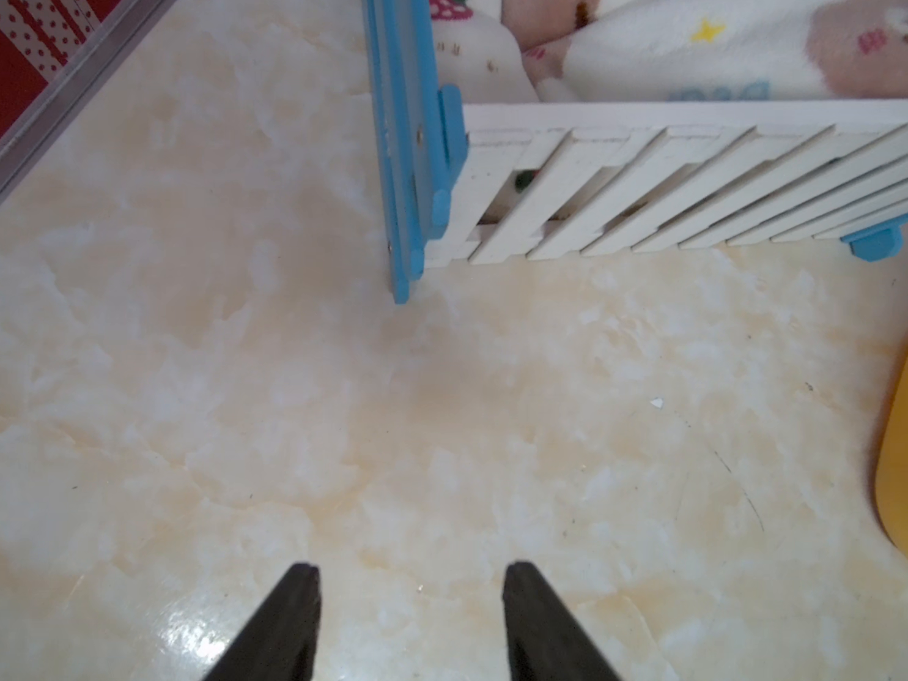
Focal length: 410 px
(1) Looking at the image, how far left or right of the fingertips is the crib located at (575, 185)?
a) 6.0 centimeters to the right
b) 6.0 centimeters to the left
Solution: a)
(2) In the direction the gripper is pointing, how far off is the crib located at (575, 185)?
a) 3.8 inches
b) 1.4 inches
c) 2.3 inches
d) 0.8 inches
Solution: a)
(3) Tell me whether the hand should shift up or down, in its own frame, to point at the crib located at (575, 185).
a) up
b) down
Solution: a)
